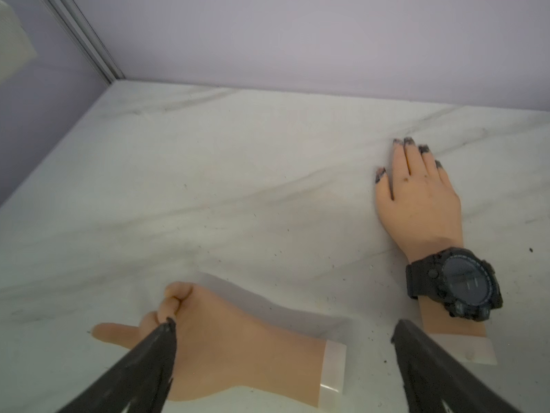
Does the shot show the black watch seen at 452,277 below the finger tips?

No.

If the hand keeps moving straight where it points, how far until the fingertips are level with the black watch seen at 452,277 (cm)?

Around 8.4 centimeters forward.

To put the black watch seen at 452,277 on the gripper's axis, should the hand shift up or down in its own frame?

Shift down.

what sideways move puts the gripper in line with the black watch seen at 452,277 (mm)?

140 millimeters right, approximately.

